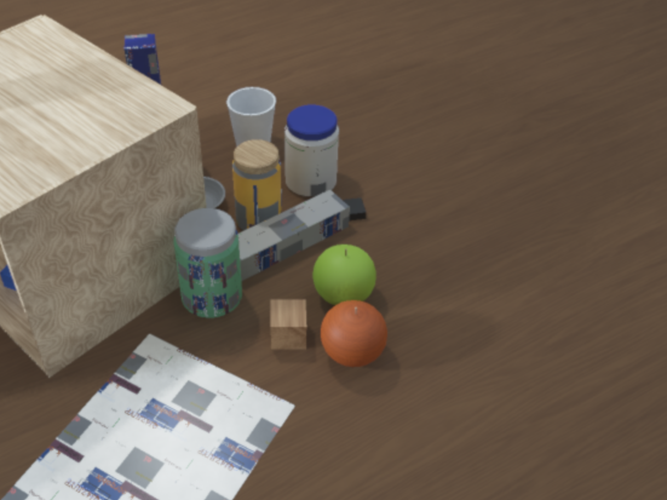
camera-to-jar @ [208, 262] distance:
36.8 in.
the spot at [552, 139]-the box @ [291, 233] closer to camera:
The box @ [291, 233].
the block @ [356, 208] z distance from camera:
45.2 in.
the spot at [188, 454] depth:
34.5 in.
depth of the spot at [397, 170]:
48.6 in.
